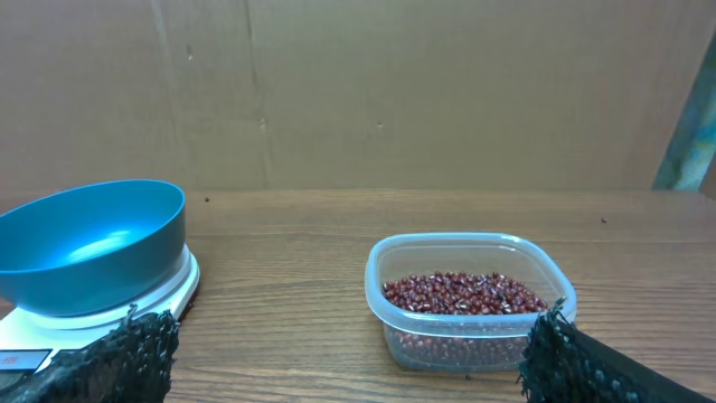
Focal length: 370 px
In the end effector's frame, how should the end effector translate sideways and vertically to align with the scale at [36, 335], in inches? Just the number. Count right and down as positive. [-10.8, 6.4]
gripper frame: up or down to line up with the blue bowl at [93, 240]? down
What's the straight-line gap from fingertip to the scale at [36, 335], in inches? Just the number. 14.0
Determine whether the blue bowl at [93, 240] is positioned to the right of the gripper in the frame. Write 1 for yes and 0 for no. 0
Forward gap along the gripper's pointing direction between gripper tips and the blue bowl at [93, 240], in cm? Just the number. 26.6
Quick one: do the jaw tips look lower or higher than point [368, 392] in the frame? higher
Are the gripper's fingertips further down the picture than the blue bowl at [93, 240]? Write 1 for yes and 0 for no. 1
